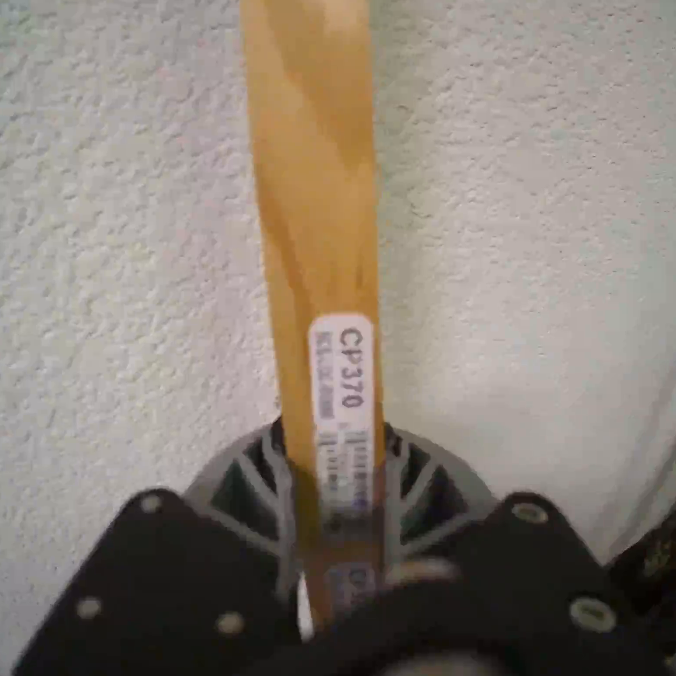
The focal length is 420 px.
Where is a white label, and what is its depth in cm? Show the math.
Location: (342, 362)
Edges: (314, 427), (373, 424)
Apparent span = √((373 − 314)² + (427 − 424)²) = 59 px
Actual span ≈ 1.1 cm
Distance = focal length × actual span / apparent span = 420 × 1.1 / 59 = 7.8 cm
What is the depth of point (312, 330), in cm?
7.5
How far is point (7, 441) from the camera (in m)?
0.128
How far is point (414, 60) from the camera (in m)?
0.128
